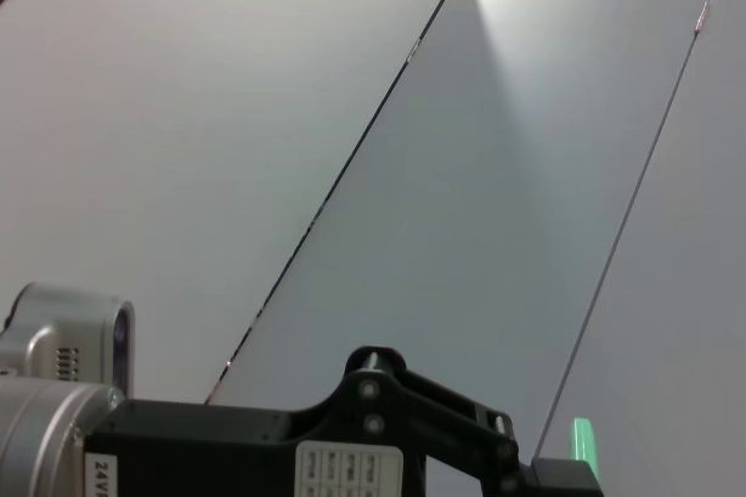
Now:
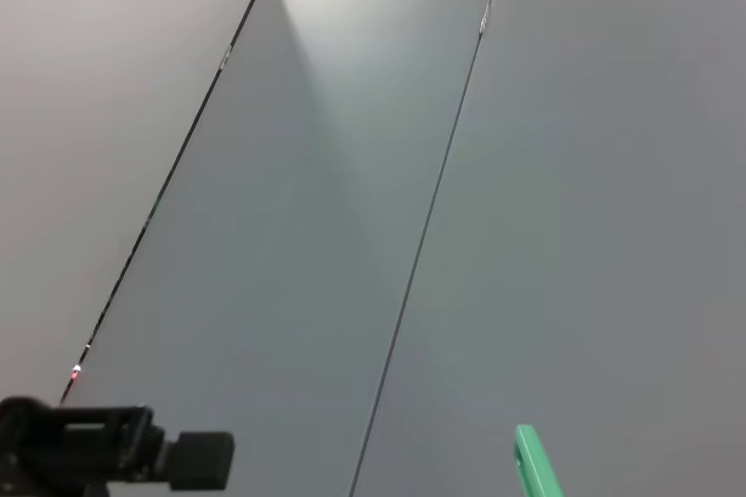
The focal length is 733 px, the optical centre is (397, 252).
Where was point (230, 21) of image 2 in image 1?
[421, 15]
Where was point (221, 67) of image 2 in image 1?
[408, 60]
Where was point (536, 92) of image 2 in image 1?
out of view
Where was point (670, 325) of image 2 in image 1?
out of view
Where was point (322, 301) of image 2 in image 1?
[497, 300]
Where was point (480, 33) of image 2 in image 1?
[696, 31]
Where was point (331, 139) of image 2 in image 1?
[517, 135]
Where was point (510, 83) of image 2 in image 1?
[730, 86]
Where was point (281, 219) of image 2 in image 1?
[458, 212]
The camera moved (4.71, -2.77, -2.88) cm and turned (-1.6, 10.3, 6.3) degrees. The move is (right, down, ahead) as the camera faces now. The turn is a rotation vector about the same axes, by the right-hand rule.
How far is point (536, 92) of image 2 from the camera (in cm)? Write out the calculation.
Same point in image 1: out of view, so can't triangulate
Depth by eye: about 76.2 cm
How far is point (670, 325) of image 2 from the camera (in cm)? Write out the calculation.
Same point in image 1: out of view, so can't triangulate
Depth by eye: about 57.1 cm
